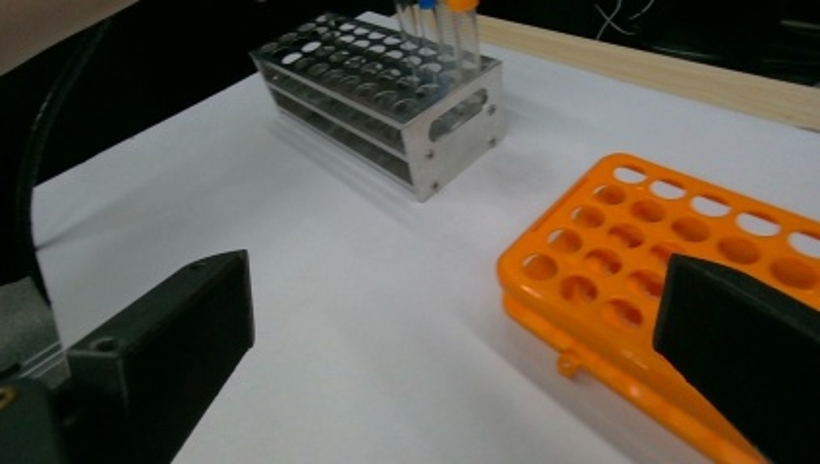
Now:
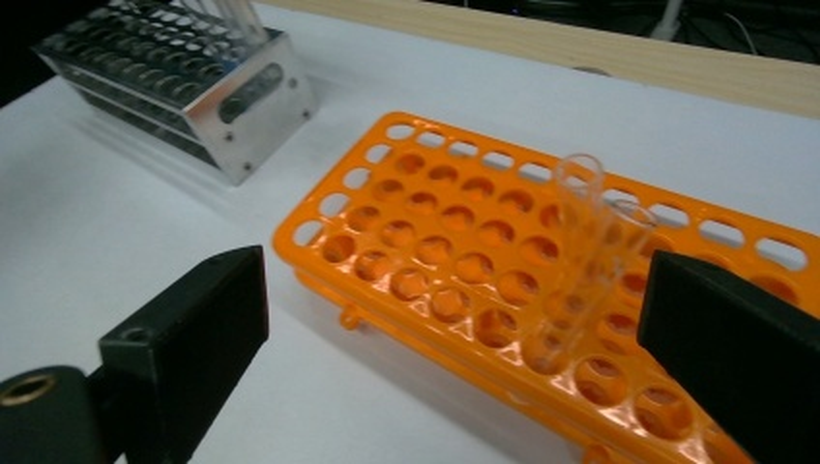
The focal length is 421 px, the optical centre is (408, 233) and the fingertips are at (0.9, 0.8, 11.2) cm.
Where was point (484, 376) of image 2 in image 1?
out of view
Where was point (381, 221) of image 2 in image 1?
[622, 264]
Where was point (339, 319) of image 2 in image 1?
[556, 364]
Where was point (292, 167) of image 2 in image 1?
[479, 191]
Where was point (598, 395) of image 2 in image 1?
out of view
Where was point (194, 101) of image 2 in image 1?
[415, 117]
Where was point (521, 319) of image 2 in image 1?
out of view
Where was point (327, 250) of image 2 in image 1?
[560, 287]
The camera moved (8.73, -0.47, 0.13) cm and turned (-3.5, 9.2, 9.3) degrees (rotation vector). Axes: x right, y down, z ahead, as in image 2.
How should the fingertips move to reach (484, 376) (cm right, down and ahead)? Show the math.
Same point in image 1: out of view, so can't triangulate
Estimated depth ~ 18.1 cm
Right of the camera = (x - centre x) * depth / focal length = (484 - 408) * 18.1 / 421 = 3.3 cm
Down from the camera = (y - centre y) * depth / focal length = (376 - 233) * 18.1 / 421 = 6.1 cm
From the fingertips = (right, down, depth) - fingertips = (3.3, 6.1, 18.1) - (0.9, 0.8, 11.2) = (2.4, 5.3, 6.9) cm
Would the fingertips close on that exact spot? no
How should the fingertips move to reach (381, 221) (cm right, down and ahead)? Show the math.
Same point in image 1: (622, 264)
Lens distortion: small
Without the rotation = (622, 264) rotated by (3.5, -9.2, -9.3) degrees = (543, 210)
Parallax in x = 543 - 381 = 162 px
Pixels from centre = 543 - 408 = 135 px
Depth = (focal length * move right - pixels from centre * move ahead) / parallax = (421 * 8.73 - 135 * 0.13) / 162 = (3675.33 - 17.55) / 162 = 3657.78 / 162 = 22.6 cm
Right of the camera = (x - centre x) * depth / focal length = (381 - 408) * 22.6 / 421 = -1.4 cm
Down from the camera = (y - centre y) * depth / focal length = (221 - 233) * 22.6 / 421 = -0.6 cm
From the fingertips = (right, down, depth) - fingertips = (-1.4, -0.6, 22.6) - (0.9, 0.8, 11.2) = (-2.3, -1.4, 11.4) cm
Would the fingertips close on that exact spot? no
